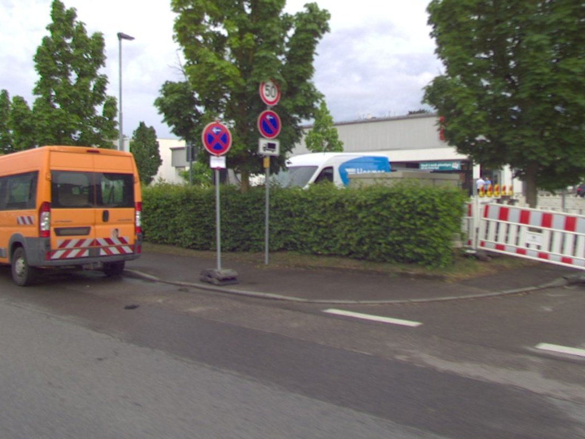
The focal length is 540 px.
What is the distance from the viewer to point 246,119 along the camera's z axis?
43.7 feet

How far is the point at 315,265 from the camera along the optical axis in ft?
37.6

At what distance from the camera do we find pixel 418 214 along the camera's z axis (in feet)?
32.6

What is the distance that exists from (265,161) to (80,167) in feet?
17.4

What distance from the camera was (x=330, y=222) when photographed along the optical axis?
36.9 ft

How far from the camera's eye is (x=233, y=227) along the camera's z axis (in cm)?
1323

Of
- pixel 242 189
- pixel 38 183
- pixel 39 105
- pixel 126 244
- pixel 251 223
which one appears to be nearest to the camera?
pixel 38 183

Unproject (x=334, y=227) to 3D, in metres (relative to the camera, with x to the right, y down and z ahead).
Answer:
(0.86, 0.16, 11.31)

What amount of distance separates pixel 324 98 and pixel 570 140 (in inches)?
207

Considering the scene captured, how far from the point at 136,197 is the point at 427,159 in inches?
1368

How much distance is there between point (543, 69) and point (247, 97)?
678 cm

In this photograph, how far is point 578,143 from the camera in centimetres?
1009

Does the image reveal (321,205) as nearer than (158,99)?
Yes

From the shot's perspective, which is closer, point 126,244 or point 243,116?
point 126,244

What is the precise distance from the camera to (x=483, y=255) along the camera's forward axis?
1051cm

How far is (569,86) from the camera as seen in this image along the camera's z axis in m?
9.78

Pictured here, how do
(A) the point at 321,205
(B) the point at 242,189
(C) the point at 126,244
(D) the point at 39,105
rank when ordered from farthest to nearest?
1. (D) the point at 39,105
2. (B) the point at 242,189
3. (A) the point at 321,205
4. (C) the point at 126,244

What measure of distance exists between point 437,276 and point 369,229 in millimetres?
1650

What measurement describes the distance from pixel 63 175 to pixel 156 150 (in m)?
63.0

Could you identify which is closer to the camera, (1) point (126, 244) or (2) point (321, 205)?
(1) point (126, 244)

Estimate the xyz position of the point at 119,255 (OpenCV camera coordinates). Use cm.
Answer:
(-333, 66, 1046)

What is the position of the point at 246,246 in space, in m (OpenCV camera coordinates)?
(-1.13, 0.64, 13.21)

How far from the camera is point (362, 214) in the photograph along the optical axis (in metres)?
10.7
